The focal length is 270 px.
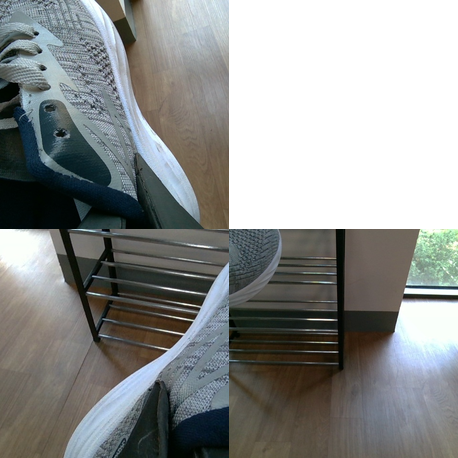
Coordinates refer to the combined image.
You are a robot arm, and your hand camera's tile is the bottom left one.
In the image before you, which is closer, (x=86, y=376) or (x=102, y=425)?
(x=102, y=425)

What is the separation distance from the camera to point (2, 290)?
102.0 centimetres

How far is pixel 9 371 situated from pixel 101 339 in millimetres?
270

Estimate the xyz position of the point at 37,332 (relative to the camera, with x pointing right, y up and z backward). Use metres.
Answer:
(-0.240, 0.036, -0.862)

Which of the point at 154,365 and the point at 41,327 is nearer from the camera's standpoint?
the point at 154,365

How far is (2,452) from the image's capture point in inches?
25.34

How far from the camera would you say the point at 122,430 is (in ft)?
0.338

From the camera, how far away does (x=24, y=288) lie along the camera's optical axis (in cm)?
100.8

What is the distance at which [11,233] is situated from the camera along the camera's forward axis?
1288mm

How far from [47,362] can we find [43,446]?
0.767 feet

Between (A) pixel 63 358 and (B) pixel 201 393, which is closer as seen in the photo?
(B) pixel 201 393

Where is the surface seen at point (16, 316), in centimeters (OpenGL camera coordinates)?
(-32.2, 9.2, -92.2)

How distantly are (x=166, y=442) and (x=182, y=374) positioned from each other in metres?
0.028

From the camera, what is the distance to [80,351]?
79.2 centimetres

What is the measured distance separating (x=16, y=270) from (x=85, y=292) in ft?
1.747

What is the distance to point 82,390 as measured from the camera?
0.709 m

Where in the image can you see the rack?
(151, 256)

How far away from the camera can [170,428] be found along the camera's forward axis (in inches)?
2.80
